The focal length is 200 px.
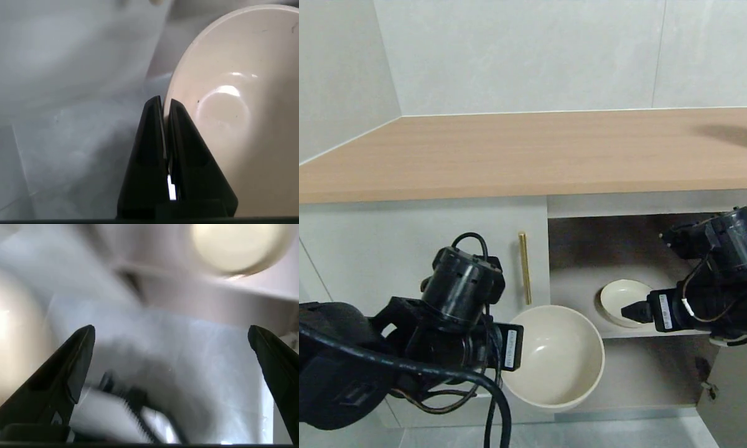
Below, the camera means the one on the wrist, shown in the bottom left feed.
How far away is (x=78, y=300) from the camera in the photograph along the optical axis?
0.815 m

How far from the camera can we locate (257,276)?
337 mm

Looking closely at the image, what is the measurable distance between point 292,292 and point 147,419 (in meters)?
0.396

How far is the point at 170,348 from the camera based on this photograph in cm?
73.8

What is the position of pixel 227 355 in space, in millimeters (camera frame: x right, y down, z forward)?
(271, 66, 695)

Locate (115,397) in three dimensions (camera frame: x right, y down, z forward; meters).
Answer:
(-0.083, 0.153, 0.505)

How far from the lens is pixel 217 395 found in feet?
2.280

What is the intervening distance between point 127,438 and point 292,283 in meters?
0.466

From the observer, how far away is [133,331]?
2.518 ft

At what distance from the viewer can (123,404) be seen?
494 mm

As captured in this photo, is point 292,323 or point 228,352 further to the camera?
point 228,352

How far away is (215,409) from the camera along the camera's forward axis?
693 millimetres

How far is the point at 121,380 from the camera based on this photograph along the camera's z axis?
30.26 inches

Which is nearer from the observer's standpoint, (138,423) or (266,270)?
(266,270)

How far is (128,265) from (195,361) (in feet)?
1.480

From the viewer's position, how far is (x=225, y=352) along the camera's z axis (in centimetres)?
69.6

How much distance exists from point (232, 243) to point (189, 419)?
0.580 meters

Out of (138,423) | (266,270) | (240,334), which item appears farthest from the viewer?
(240,334)

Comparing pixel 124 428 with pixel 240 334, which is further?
pixel 240 334

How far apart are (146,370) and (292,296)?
0.531 meters

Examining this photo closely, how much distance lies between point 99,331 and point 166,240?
1.670 ft

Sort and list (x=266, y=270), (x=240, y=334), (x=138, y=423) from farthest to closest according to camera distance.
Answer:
(x=240, y=334)
(x=138, y=423)
(x=266, y=270)

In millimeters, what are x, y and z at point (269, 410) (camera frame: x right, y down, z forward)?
(398, 249, 655)
